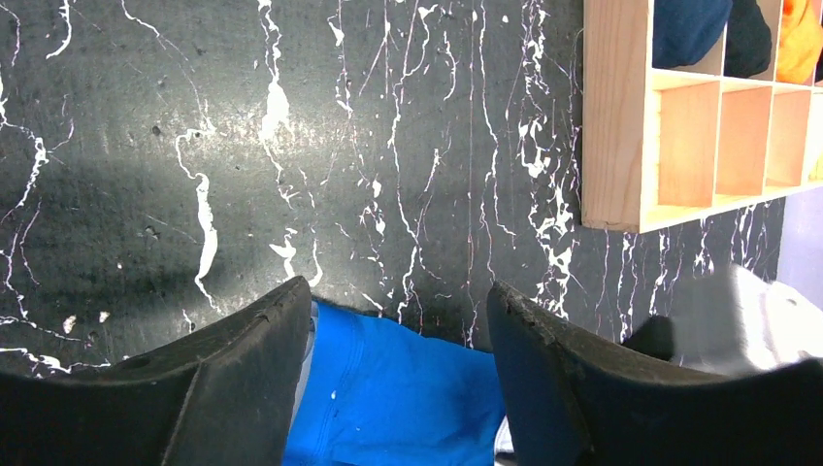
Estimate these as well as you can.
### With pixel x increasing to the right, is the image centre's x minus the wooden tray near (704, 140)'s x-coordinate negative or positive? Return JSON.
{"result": "negative"}

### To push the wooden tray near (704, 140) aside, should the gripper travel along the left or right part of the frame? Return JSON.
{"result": "right"}

